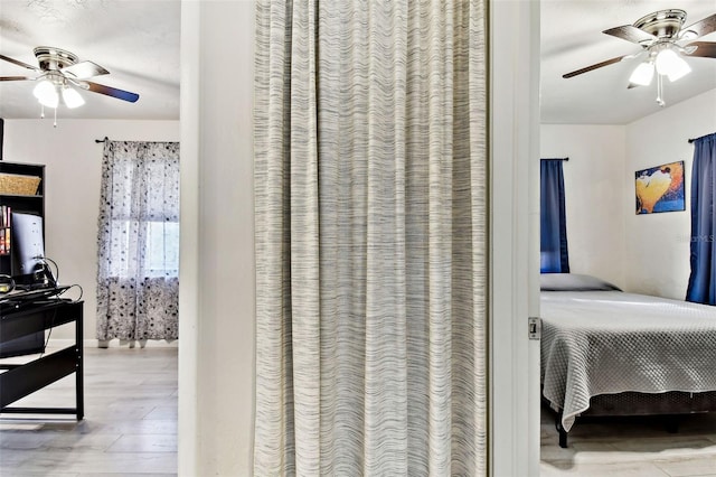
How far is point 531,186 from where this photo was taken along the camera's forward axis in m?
1.09

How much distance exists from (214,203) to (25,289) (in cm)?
225

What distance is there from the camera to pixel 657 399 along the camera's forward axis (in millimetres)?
2189

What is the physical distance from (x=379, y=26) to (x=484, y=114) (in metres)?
0.41

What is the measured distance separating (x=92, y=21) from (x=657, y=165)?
17.1 ft

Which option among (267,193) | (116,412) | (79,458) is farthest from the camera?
(116,412)

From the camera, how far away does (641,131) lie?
13.5 feet

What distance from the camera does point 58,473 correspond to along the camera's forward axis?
1.90m

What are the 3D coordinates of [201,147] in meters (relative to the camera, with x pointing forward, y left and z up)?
(1.11, 0.48, 0.28)

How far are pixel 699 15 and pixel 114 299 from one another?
5650 millimetres

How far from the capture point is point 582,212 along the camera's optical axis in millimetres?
4289

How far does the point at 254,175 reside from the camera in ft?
3.62

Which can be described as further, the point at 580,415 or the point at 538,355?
the point at 580,415

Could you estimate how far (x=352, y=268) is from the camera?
112cm

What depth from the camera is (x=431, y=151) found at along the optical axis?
108 cm

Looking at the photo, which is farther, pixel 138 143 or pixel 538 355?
pixel 138 143

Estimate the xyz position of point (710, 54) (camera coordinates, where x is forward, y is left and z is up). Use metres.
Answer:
(2.29, -2.24, 1.17)

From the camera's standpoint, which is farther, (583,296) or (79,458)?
(583,296)

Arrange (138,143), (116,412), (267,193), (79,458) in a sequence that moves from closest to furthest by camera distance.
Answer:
(267,193)
(79,458)
(116,412)
(138,143)

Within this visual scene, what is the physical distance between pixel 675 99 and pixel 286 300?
4496 millimetres

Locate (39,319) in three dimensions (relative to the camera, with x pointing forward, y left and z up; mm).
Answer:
(2252, 1985, -506)

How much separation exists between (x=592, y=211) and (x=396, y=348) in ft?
13.9

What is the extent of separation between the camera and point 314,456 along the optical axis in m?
1.04
